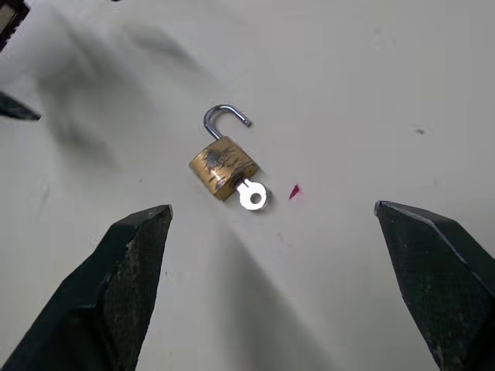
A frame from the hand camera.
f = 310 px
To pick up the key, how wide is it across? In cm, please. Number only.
1.5
